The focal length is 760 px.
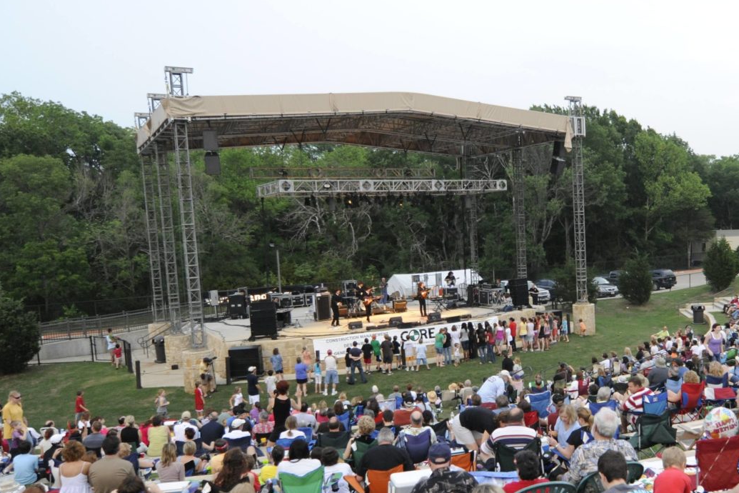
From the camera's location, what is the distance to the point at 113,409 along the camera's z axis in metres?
20.5

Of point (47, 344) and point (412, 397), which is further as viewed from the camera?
point (47, 344)

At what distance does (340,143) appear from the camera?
2832cm

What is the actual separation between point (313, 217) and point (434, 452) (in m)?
30.5

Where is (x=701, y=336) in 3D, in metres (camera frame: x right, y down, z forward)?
(9.78, 2.64, 20.86)

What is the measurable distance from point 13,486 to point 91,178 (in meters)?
36.4

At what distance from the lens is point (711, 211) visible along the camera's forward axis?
50999 millimetres

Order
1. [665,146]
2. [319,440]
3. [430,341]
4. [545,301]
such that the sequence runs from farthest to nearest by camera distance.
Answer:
1. [665,146]
2. [545,301]
3. [430,341]
4. [319,440]

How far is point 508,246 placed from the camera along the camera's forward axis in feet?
129

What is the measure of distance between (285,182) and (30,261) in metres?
15.0

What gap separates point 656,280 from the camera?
3784 cm

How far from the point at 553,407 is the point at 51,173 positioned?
105 ft

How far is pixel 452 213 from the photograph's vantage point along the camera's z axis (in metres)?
38.7

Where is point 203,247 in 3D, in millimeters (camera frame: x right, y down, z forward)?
(-6973, 199, 36801)

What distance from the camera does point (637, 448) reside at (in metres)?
8.42

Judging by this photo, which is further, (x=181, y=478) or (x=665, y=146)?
(x=665, y=146)

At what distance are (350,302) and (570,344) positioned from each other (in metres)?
7.93

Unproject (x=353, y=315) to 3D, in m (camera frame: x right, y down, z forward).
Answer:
(-0.35, 2.39, 26.41)

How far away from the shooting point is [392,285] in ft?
89.6

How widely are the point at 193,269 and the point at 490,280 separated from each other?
52.0 ft

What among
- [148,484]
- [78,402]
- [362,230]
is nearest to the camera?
[148,484]

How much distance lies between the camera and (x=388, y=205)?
124 ft

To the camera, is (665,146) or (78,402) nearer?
(78,402)
